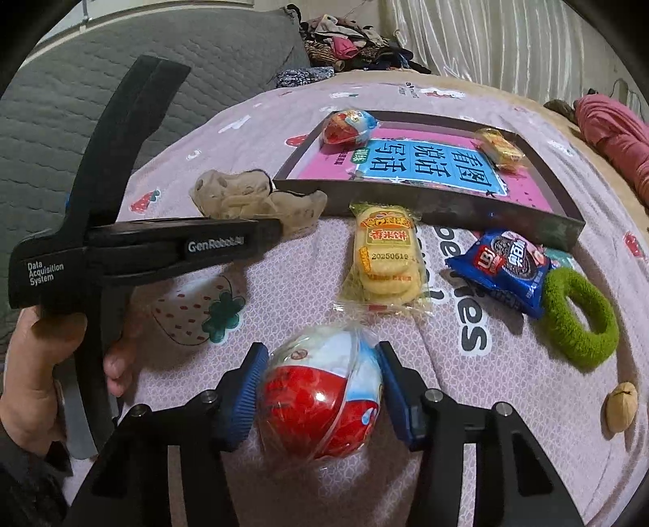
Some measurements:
**Question:** If I drew a straight line from the spot at (452, 225) to the spot at (220, 310), how long would it be in cm?
**Answer:** 19.1 cm

**Question:** Out of the spot at (351, 112) and the spot at (381, 222), which one is the farther away?
**Answer:** the spot at (351, 112)

**Question:** Out of the spot at (452, 225) and the spot at (420, 159), which one is the farther away?
**Answer:** the spot at (420, 159)

**Question:** What distance is there between the spot at (487, 234) and the spot at (420, 159) in cm?
**Answer:** 15.4 cm

**Question:** Check whether the distance from the camera to the spot at (487, 234) exceeds 28 cm.
**Answer:** no

**Question:** How far away does the spot at (162, 357) sit from the point where this was shot in cm?
**Answer:** 13.5 cm

**Question:** Need depth of the spot at (220, 310) from the camera. I need it in cm.
**Answer:** 15.6 cm

